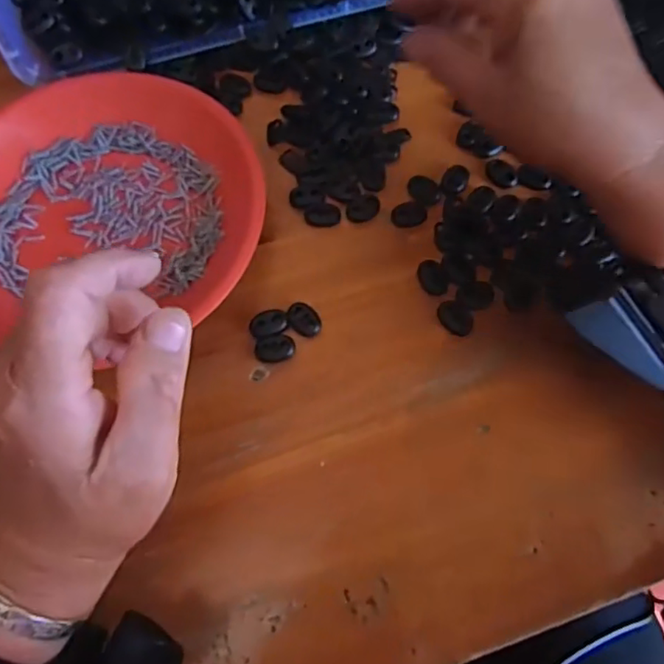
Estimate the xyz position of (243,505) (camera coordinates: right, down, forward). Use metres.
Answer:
(-0.044, 0.087, 0.308)

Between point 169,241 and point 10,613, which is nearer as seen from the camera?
point 10,613

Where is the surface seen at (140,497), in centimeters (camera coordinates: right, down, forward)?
(-6.4, 5.5, 20.4)

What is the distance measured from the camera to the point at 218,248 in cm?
34.7

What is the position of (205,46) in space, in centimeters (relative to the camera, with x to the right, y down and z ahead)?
(-8.7, -19.7, 39.2)

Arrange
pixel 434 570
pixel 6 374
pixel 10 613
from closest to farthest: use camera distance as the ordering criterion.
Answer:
pixel 6 374, pixel 10 613, pixel 434 570

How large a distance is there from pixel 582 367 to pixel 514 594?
4.80 inches

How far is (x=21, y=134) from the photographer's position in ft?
1.228

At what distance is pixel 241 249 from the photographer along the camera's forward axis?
0.333 metres

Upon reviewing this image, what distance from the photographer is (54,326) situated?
0.188 m

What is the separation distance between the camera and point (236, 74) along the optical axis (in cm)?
39.7

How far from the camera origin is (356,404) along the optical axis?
326 millimetres

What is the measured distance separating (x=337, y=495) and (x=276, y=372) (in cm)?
7.3

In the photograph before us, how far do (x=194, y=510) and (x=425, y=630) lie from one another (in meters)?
0.125

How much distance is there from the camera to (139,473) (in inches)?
7.95

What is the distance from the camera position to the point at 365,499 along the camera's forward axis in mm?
310

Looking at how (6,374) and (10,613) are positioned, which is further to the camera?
(10,613)

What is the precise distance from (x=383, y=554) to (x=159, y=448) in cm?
14.6

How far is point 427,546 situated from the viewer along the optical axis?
30.3 cm

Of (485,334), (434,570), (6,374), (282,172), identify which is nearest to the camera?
(6,374)

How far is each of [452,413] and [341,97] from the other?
0.714ft

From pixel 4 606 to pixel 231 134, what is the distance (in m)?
0.262

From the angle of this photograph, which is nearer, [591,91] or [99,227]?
[591,91]
